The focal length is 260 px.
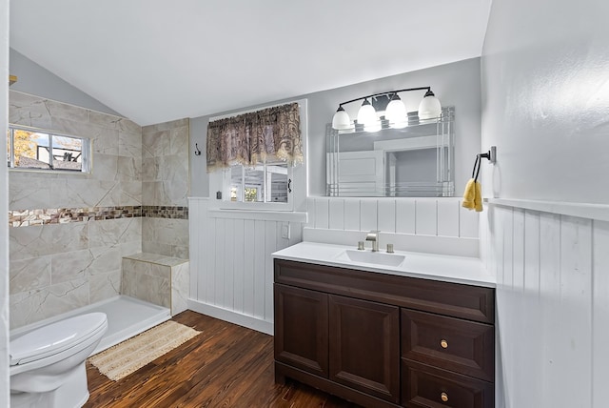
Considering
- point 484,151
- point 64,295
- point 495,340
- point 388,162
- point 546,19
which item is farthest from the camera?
point 64,295

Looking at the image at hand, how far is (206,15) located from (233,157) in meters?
1.15

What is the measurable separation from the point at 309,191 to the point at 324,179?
163mm

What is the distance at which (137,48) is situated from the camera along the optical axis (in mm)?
2045

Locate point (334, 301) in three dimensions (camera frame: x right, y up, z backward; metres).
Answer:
(0.18, -0.58, -1.58)

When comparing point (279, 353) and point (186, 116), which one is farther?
point (186, 116)

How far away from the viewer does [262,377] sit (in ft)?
6.04

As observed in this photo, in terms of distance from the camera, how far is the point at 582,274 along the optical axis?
43cm

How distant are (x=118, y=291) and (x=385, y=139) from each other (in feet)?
11.0

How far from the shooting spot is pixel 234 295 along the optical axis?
8.45 ft

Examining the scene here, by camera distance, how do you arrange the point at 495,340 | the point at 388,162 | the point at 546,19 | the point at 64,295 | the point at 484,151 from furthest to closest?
the point at 64,295, the point at 388,162, the point at 484,151, the point at 495,340, the point at 546,19

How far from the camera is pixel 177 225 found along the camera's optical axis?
3.01 m

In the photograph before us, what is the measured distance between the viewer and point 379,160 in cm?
197

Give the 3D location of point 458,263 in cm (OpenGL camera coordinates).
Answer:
(90, -35, -155)

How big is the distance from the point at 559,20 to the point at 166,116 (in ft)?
10.5

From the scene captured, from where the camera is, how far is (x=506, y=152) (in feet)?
3.19

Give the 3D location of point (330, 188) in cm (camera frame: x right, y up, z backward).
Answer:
(21, 13, -214)

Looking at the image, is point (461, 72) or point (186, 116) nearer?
point (461, 72)

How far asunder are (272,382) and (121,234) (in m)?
2.49

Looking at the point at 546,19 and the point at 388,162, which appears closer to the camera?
the point at 546,19

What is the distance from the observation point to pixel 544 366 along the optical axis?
591 millimetres

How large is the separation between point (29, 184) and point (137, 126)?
1221mm

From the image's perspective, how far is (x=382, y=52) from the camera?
1.73 metres
